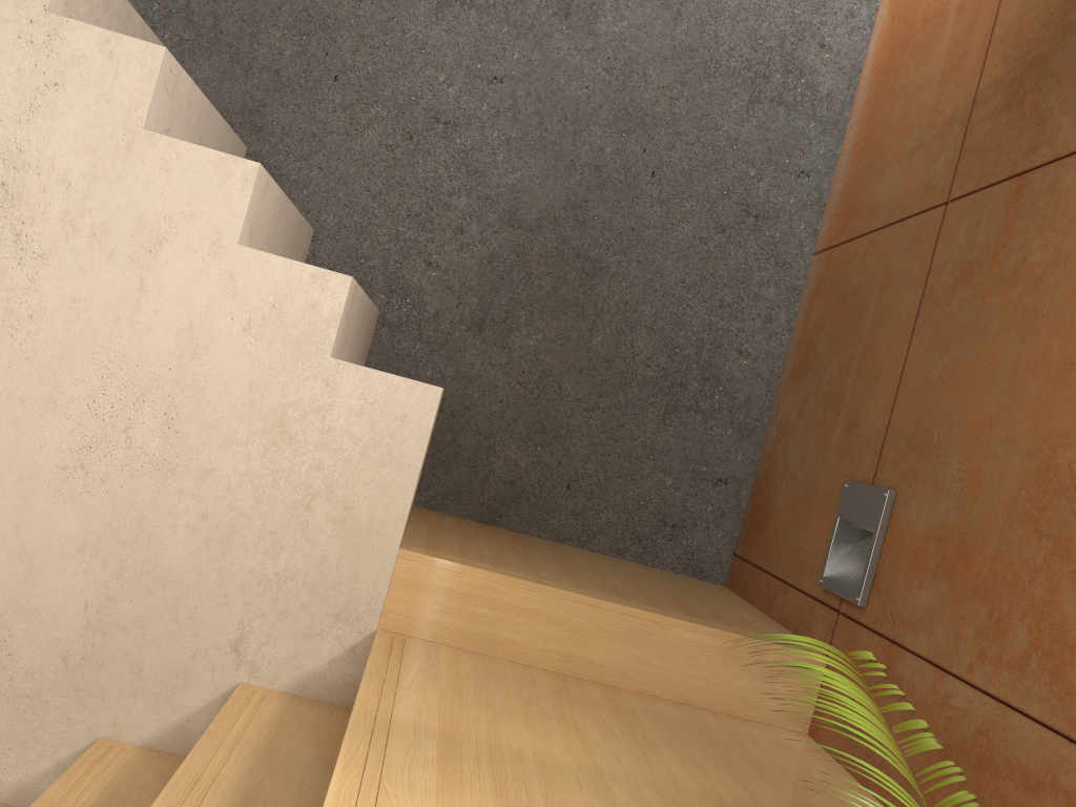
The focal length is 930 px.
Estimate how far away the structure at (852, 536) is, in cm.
212.2
